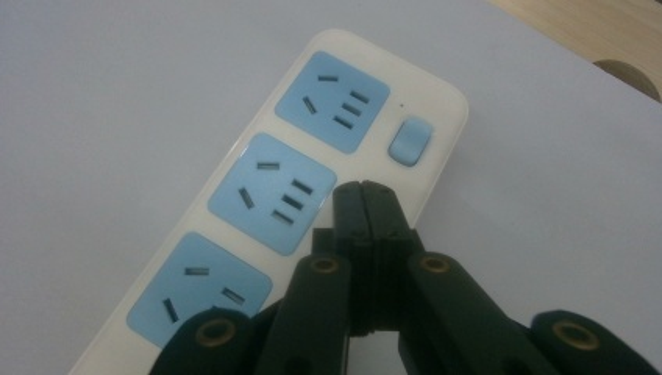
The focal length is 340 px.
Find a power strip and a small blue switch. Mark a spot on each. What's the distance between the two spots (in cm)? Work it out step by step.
Power strip: at (359, 121), depth ~ 13.1 cm
Small blue switch: at (408, 144), depth ~ 12.8 cm
Offset across the image ~ 2.0 cm
Depth offset = 13.1 - 12.8 = 0.3 cm
Total distance = sqrt(offset across the image**2 + depth offset**2) = sqrt(2.0**2 + 0.3**2) = 2.0 cm
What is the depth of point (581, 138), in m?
0.169
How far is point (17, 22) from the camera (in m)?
0.168
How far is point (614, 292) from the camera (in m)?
0.148
